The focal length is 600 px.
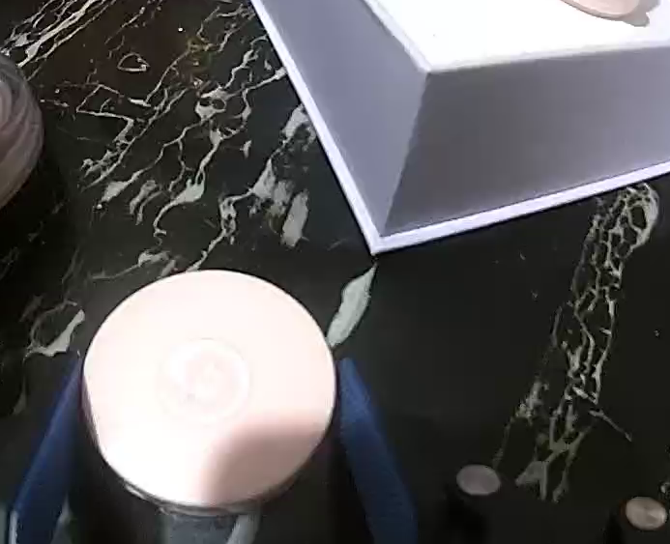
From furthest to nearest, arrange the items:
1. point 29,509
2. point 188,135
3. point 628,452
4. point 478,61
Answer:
1. point 188,135
2. point 628,452
3. point 478,61
4. point 29,509

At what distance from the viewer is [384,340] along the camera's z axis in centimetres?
14.5

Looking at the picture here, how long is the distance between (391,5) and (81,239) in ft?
0.485

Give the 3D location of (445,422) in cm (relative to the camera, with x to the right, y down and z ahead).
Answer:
(2.7, 3.6, 13.6)

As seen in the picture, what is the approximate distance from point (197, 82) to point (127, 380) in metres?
0.114

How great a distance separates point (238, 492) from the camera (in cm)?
10.1

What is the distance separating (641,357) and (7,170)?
174mm

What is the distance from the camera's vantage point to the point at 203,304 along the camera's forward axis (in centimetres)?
11.8

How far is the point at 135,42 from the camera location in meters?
0.194

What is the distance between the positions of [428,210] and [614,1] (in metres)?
0.157

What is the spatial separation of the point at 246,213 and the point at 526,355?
0.084 meters

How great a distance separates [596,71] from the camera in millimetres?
127

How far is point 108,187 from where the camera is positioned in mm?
159

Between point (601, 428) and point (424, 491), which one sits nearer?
point (424, 491)

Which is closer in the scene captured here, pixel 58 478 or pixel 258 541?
pixel 58 478

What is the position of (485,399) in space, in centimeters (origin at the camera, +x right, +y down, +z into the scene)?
(3.8, 3.1, 14.0)

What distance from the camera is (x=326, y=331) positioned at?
0.475ft

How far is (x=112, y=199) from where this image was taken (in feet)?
0.516

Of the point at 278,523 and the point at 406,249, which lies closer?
the point at 278,523

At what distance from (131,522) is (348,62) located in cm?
12.0

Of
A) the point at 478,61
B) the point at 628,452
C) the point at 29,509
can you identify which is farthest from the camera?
the point at 628,452

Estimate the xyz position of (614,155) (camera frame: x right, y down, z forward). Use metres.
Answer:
(0.087, -0.033, 0.166)

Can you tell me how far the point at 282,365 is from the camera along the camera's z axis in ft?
0.373
